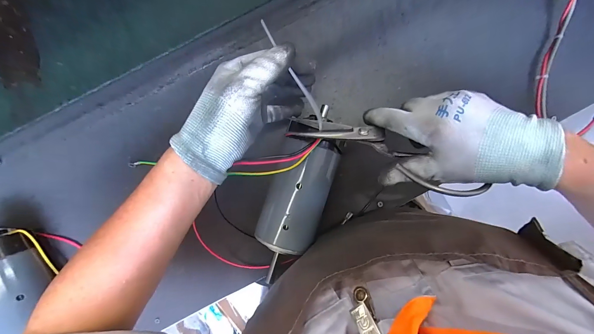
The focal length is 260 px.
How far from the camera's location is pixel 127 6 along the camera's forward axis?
37.2 centimetres

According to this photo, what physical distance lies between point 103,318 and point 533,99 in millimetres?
557

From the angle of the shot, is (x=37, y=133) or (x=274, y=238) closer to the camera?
(x=274, y=238)

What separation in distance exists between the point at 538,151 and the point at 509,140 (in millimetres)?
21

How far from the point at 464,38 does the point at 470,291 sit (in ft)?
1.19

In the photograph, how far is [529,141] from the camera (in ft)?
0.69

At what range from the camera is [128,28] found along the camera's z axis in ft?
1.22

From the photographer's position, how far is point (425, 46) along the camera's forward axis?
375 mm

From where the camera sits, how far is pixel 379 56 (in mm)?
371

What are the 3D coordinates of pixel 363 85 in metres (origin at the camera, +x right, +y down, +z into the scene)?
(0.094, -0.115, 0.371)

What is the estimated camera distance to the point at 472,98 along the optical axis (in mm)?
236

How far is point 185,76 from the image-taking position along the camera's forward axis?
0.37 m

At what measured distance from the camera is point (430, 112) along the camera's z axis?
0.24 m

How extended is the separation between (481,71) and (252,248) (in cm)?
41.4

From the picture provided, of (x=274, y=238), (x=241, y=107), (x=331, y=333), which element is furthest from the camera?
(x=274, y=238)

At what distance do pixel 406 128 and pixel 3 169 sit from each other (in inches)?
20.90

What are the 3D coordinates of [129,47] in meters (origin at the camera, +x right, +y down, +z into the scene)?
(-0.238, -0.170, 0.370)

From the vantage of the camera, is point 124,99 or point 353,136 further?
point 124,99

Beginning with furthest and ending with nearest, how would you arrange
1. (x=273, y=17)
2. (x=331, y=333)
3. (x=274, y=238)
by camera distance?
(x=273, y=17), (x=274, y=238), (x=331, y=333)

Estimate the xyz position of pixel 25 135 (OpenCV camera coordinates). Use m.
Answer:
(-0.385, -0.045, 0.369)

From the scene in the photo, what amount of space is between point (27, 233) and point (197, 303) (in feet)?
0.78

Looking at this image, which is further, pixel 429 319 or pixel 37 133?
pixel 37 133

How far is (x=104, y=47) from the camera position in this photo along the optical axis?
1.203 ft
